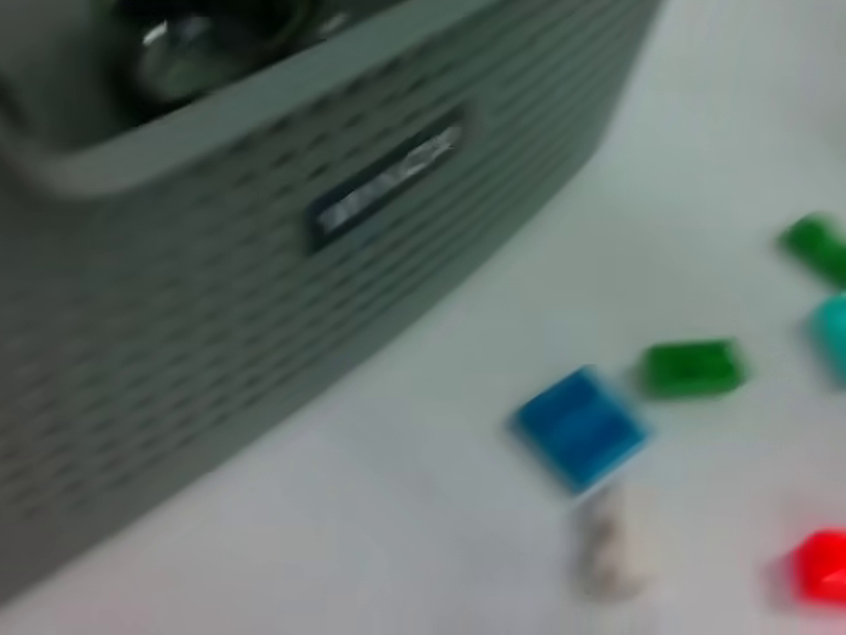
If the blue block located at column 582, row 430 were shoved to the right across the picture, would it head toward the edge or the middle? the edge
Suppose a fan blew on the green block located at column 699, row 368 from the side that faces away from the centre of the picture. Which way would it get pushed, left or right? left
